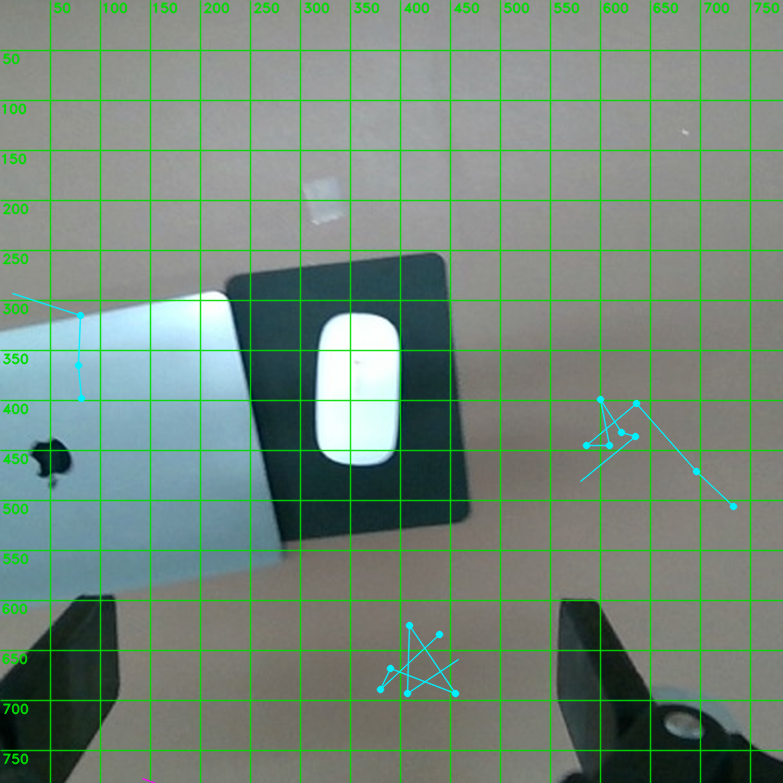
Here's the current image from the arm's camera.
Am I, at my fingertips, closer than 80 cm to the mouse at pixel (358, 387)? yes
